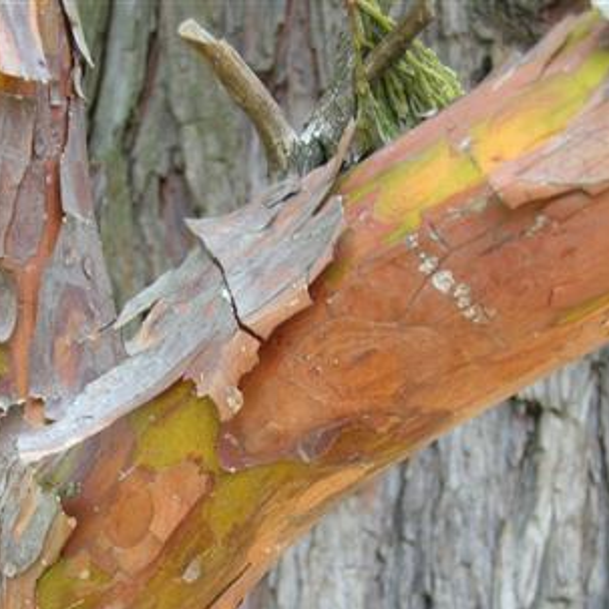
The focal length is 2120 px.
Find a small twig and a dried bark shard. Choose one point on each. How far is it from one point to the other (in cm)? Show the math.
Small twig: pixel (246, 93), depth ≈ 67.0 cm
Dried bark shard: pixel (212, 308), depth ≈ 65.1 cm
Difference across the image ≈ 7.0 cm
Depth difference = 67.0 - 65.1 = 1.9 cm
Total distance = √(difference across the image² + depth difference²) = √(7.0² + 1.9²) = 7.3 cm
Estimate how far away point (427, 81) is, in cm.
66.3
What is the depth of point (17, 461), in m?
0.703
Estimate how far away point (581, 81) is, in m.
0.586
